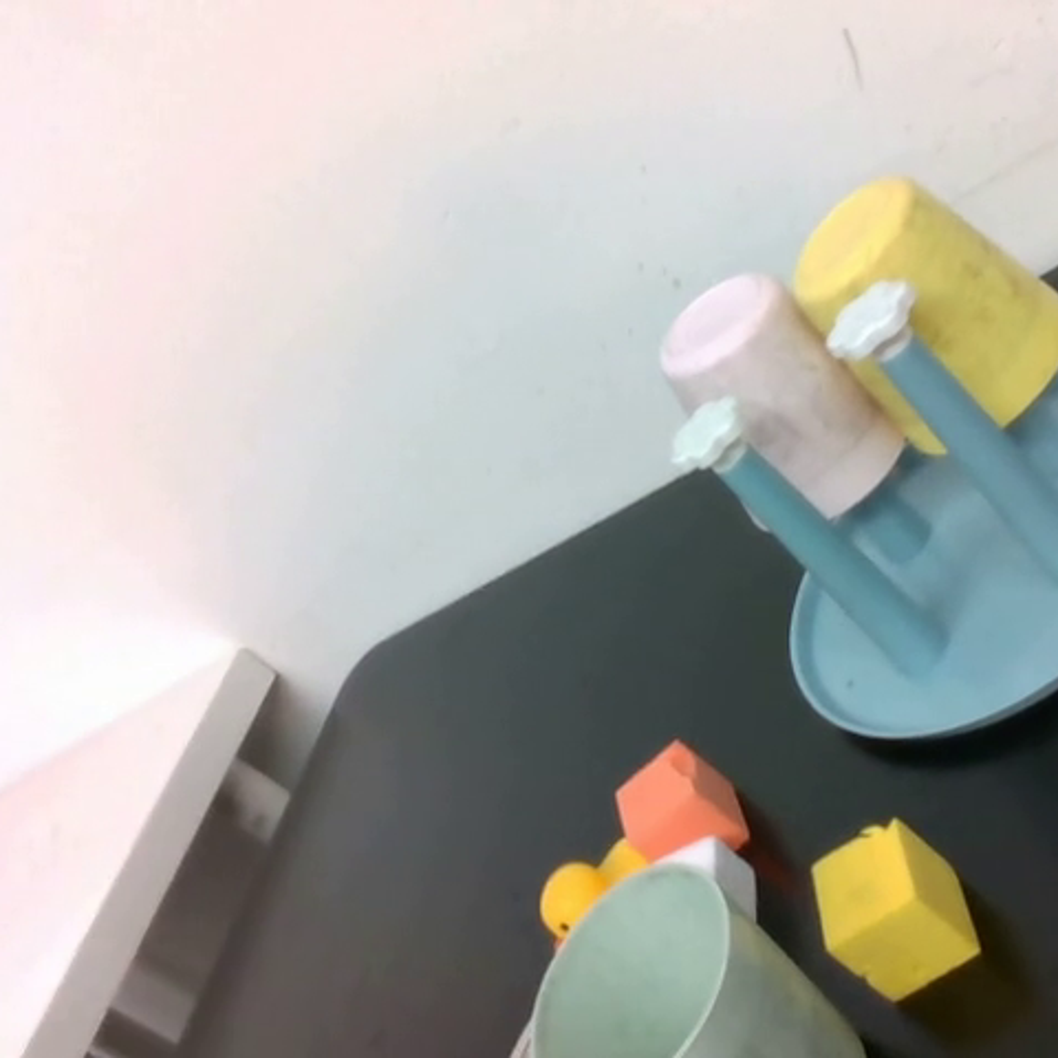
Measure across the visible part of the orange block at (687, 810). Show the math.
Real size: about 4.4 cm
Endpoints: (640, 851), (724, 779)
Size in the image = sqrt((724 - 640)^2 + (851 - 779)^2) = 111 px
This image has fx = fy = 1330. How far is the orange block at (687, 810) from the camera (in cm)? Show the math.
Depth = focal length * real size / size in the image = 1330 * 4.4 / 111 = 52.7 cm
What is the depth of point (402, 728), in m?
0.799
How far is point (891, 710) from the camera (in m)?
0.494
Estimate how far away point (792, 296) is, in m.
0.468
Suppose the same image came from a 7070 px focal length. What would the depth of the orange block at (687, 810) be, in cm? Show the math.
Depth = focal length * real size / size in the image = 7070 * 4.4 / 111 = 280.3 cm
